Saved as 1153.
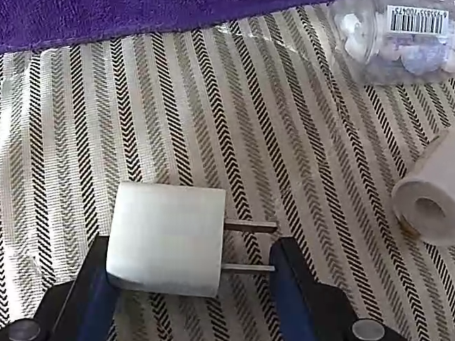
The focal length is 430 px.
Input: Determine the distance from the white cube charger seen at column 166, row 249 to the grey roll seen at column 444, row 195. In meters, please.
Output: Somewhere around 0.085 meters.
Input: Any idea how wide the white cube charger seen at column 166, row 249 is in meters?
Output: 0.028 meters, roughly.
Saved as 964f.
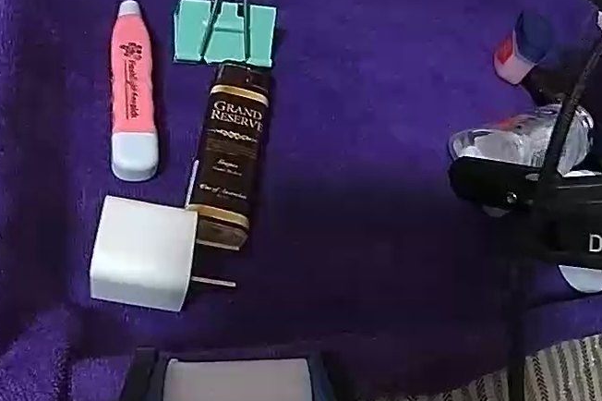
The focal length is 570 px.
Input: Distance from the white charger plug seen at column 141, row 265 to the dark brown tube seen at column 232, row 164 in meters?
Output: approx 0.059 meters
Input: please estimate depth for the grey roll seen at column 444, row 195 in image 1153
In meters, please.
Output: 0.117 meters from the camera.
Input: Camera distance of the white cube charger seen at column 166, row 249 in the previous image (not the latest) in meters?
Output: Looks like 0.102 meters.
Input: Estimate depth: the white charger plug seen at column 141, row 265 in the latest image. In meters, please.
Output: I'd say 0.157 meters.
